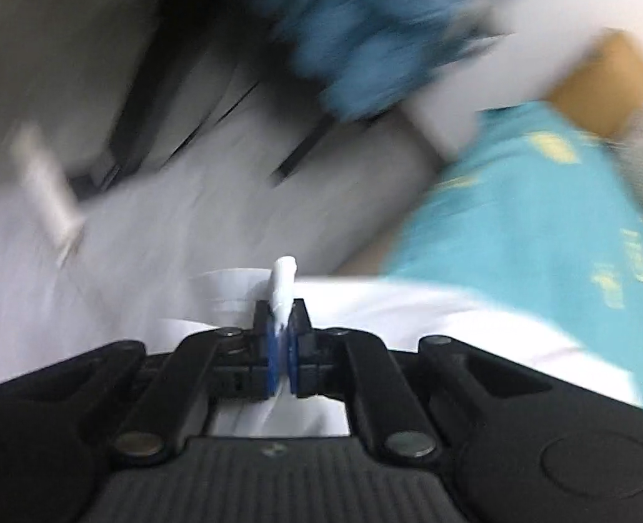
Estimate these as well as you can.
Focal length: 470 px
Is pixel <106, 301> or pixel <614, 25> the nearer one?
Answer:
pixel <106, 301>
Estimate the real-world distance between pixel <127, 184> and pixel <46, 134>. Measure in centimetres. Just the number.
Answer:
14.5
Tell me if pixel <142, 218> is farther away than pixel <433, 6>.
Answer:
yep
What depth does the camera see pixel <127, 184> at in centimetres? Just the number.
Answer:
61.3
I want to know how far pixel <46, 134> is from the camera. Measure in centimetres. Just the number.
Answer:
56.2
